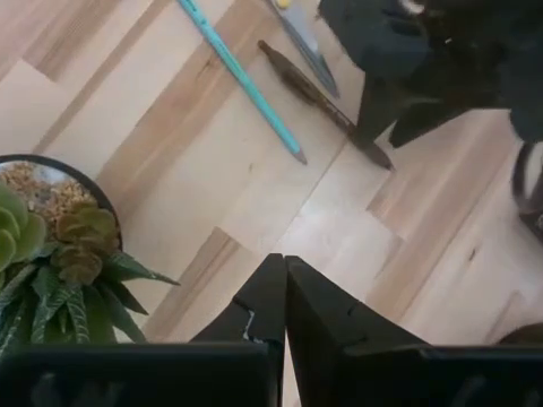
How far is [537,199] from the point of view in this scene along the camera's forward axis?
0.33 m

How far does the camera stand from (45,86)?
9.54 inches

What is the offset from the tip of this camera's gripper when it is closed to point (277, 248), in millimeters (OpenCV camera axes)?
(1, 15, 172)

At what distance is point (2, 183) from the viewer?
0.18 metres

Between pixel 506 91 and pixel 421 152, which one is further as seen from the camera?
pixel 421 152

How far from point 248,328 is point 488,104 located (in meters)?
0.24

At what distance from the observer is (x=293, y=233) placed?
28.4 cm

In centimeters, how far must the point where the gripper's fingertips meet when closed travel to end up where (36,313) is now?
12.2

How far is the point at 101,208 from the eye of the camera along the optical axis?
19.5 centimetres

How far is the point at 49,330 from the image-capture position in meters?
0.15

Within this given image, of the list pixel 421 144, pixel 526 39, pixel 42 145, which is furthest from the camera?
pixel 421 144

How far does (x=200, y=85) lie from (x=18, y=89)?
124mm

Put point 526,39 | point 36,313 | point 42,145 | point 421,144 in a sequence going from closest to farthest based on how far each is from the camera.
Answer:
point 36,313 < point 526,39 < point 42,145 < point 421,144

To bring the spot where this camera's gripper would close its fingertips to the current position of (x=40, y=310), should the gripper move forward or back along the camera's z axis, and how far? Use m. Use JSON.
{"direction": "forward", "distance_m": 0.045}

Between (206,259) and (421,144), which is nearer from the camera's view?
(206,259)

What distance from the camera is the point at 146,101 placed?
10.15 inches

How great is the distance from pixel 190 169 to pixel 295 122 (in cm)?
8.8

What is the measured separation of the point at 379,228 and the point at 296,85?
0.428 feet

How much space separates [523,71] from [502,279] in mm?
206

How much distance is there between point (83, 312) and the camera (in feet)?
0.54

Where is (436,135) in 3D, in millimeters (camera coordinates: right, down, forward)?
(135, -56, 311)

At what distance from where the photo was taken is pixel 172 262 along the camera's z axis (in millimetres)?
263

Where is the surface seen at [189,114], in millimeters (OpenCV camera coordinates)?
(-60, -65, 265)

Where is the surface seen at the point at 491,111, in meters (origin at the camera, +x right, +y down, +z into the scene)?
(0.187, -0.079, 0.323)

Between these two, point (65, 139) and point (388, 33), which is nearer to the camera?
point (388, 33)

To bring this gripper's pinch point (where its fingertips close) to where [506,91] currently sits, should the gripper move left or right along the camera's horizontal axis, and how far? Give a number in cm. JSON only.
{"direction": "right", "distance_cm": 11.7}

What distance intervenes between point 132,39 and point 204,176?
11.0 cm
